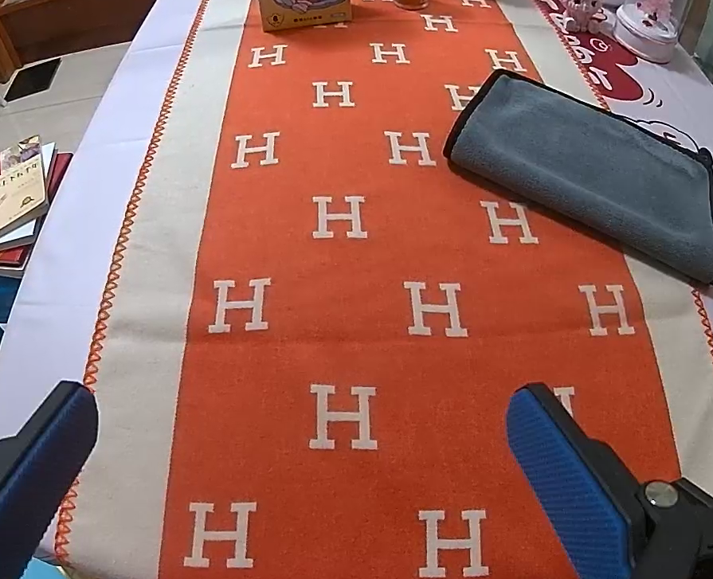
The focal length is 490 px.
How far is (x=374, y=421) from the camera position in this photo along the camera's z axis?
32.8 cm

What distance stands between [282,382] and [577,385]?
0.218 meters

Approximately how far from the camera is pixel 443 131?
476 mm

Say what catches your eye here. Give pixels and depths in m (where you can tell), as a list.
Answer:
- black hem [705,158]: 0.466 m
- orange runner [380,267]: 0.391 m
- glass dome [655,4]

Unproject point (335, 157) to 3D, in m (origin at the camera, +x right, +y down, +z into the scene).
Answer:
(-0.019, -0.125, 0.455)

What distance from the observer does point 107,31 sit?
183.8 cm

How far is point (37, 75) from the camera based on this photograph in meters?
1.826

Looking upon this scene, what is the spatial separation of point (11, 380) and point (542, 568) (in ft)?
1.401

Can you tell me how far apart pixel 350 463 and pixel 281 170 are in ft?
0.889

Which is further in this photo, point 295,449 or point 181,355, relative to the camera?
point 181,355

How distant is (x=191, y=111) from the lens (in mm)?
494

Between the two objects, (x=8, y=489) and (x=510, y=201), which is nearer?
(x=8, y=489)

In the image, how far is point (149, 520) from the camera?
0.933 feet

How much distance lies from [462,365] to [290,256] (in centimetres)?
16.2

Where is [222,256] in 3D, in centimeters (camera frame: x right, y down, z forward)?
(-11.0, -2.7, 39.5)

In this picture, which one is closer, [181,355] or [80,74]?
[181,355]

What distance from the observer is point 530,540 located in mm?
282

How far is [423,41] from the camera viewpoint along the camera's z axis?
568 mm
